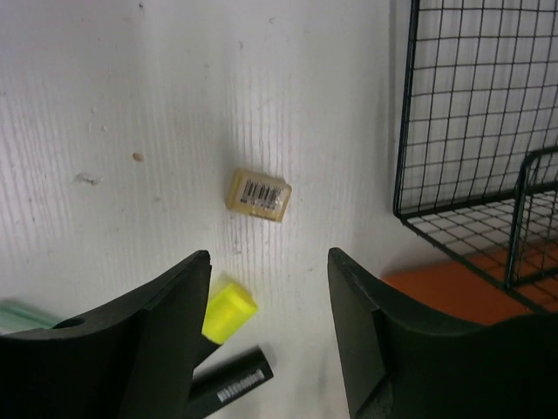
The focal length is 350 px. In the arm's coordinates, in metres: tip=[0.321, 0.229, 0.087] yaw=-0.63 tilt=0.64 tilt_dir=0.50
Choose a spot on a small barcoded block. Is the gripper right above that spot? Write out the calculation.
Small barcoded block: at (257, 195)
Spot straight below the gripper: (241, 214)
Offset right in the picture ≈ 0.007 m
Offset up in the picture ≈ 0.015 m
Picture right, in the arm's axes = (cos(yaw), sin(yaw)) = (cos(-0.63), sin(-0.63)) = (0.808, -0.589)
Picture up, in the arm's axes = (-sin(yaw), cos(yaw)) = (0.589, 0.808)
Move = offset right * picture right + offset up * picture up = 0.007 * (0.808, -0.589) + 0.015 * (0.589, 0.808) = (0.014, 0.008) m
New position = tip + move = (0.321, 0.229) + (0.014, 0.008) = (0.335, 0.237) m
Length of the move = sqrt(0.014^2 + 0.008^2) = 0.016 m
Lined up (within 0.02 m)? 0.016 < 0.02, so yes
